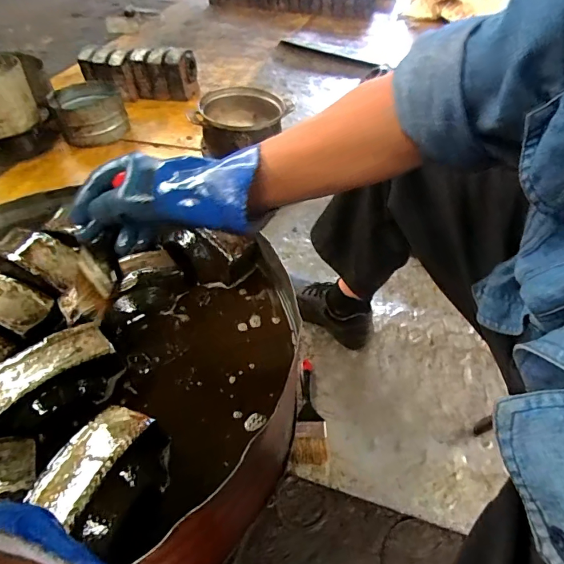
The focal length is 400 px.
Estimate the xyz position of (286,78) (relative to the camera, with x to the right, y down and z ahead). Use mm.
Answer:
(24, -1039, 2030)

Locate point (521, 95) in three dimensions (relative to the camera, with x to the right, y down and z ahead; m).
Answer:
(0.163, -0.127, 0.266)

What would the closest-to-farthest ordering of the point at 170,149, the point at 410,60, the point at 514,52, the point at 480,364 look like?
the point at 514,52 < the point at 410,60 < the point at 480,364 < the point at 170,149

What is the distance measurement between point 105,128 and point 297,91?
947mm

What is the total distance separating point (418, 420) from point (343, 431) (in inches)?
6.06

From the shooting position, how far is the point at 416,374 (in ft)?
2.894

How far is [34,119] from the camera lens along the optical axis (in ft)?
5.032

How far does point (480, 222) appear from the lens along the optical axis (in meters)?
0.500

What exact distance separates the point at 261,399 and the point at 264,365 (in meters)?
0.046

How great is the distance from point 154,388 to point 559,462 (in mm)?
438

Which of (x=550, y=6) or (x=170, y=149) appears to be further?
(x=170, y=149)

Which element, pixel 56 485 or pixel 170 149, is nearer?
pixel 56 485

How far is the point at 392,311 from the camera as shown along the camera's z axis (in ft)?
3.368

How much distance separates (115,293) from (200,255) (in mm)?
134

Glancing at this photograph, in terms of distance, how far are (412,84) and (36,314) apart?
20.36 inches

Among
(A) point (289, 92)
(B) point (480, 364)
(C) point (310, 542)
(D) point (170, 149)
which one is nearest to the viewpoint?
(C) point (310, 542)

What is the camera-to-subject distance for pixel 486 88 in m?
0.293

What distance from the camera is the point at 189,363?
52.9cm

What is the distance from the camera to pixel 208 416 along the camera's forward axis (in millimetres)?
481

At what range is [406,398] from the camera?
2.765 ft

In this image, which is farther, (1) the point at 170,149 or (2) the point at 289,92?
(2) the point at 289,92

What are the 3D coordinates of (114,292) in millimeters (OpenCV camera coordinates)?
(-212, 13, 518)

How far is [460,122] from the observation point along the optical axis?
32.3 centimetres
